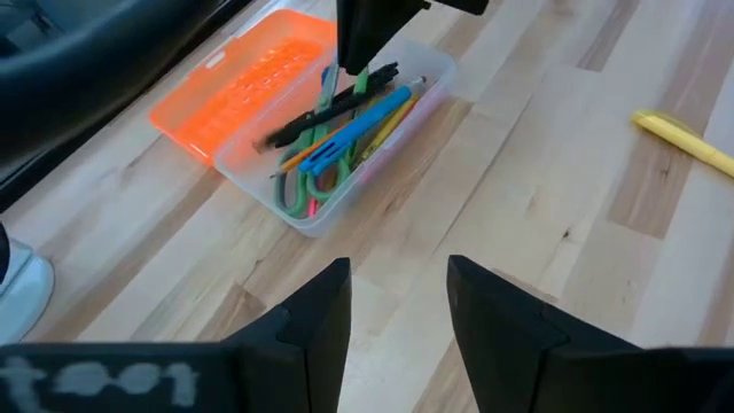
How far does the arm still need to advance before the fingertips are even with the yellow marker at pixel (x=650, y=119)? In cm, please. 21.0 centimetres
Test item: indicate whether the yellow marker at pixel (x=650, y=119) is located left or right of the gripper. right
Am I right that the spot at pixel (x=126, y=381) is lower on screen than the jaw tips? yes
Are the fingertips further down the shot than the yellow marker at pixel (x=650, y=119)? yes
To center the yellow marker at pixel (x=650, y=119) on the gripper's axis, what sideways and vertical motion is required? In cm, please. right: 21.7 centimetres, up: 2.3 centimetres
